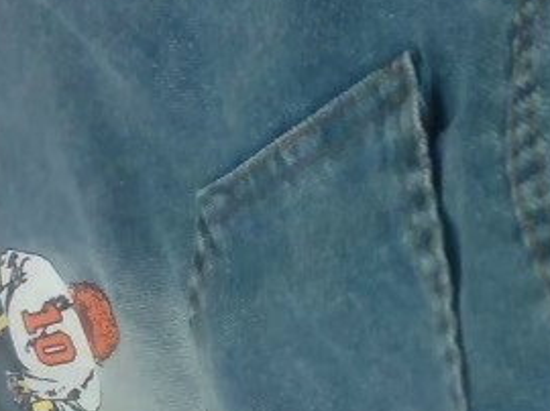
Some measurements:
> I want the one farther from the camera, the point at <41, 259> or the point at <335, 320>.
The point at <41, 259>
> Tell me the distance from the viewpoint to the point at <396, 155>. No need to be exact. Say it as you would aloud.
Twenty-four centimetres
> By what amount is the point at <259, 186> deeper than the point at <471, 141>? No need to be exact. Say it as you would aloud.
Seven centimetres
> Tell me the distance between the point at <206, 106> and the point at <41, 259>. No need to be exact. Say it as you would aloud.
Fifteen centimetres
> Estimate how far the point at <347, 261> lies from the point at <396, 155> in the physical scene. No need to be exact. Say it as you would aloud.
Three centimetres
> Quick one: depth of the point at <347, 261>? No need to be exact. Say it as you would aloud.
Twenty-six centimetres
